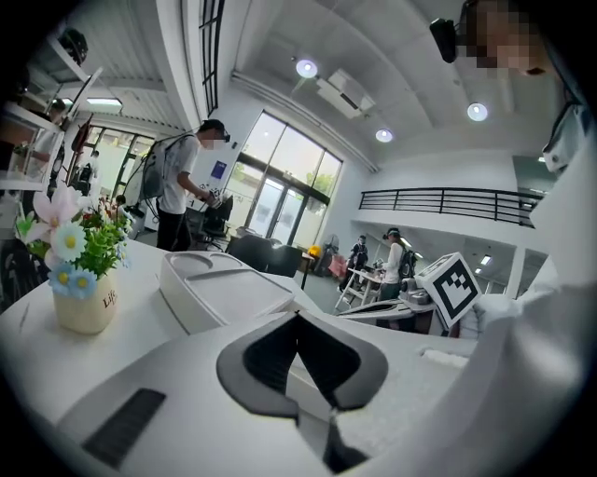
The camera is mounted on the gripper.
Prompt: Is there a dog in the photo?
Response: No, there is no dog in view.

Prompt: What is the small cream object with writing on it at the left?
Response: A flower pot

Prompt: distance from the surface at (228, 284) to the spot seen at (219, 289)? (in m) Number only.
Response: 0.03

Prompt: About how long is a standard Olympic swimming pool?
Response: 50 metres

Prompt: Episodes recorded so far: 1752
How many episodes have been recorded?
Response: 1752 episodes

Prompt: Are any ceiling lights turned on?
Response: Yes, several ceiling lights are on.

